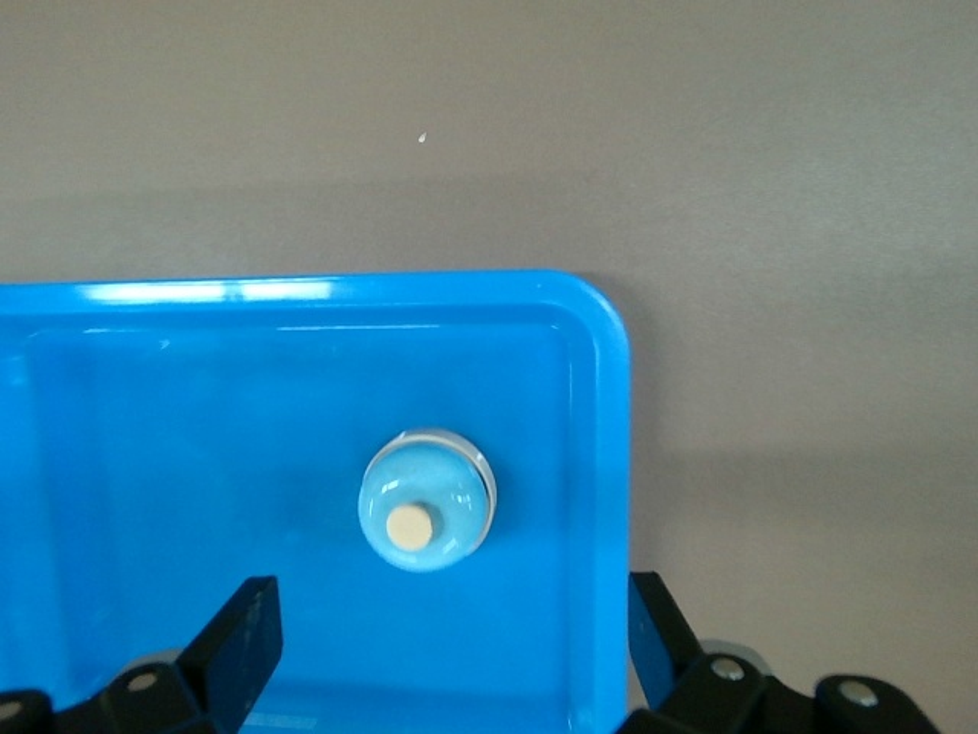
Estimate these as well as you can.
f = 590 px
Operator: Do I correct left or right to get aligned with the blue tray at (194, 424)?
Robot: left
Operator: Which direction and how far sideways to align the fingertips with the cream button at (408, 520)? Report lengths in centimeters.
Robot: left 2.3 cm
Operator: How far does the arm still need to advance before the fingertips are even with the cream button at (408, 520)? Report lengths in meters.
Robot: about 0.081 m
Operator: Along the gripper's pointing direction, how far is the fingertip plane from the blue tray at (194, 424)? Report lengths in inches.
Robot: about 5.5 in
